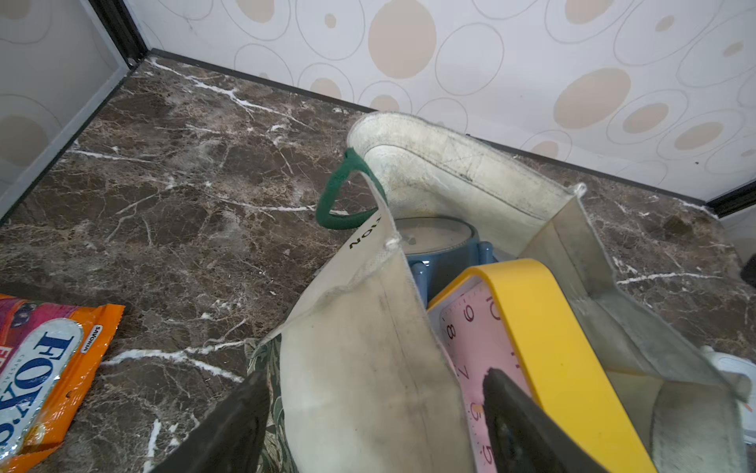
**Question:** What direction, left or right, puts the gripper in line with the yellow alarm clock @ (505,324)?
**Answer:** right

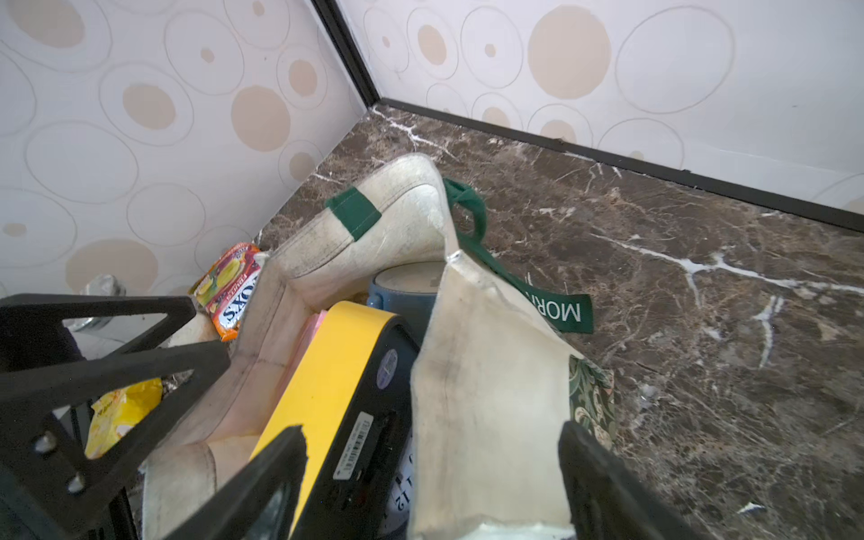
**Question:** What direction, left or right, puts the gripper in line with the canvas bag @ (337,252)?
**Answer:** left

